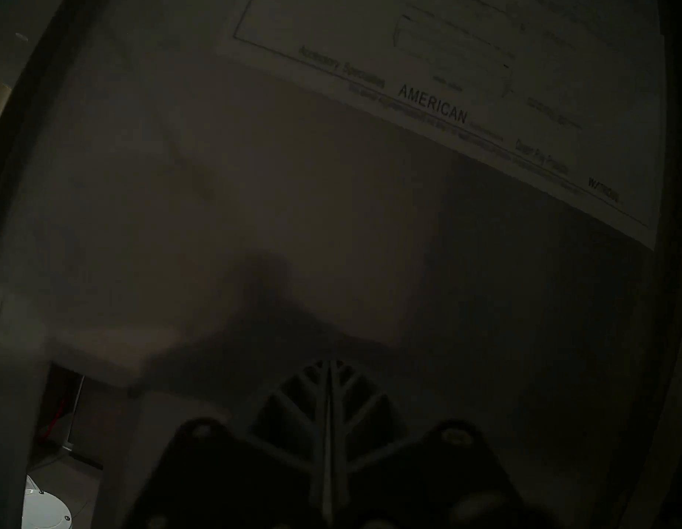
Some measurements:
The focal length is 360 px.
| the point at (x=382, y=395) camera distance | 9.4 centimetres |
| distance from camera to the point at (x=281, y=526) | 5.3 centimetres |
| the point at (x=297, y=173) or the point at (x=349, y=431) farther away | The point at (x=297, y=173) |
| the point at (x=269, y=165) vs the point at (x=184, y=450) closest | The point at (x=184, y=450) |
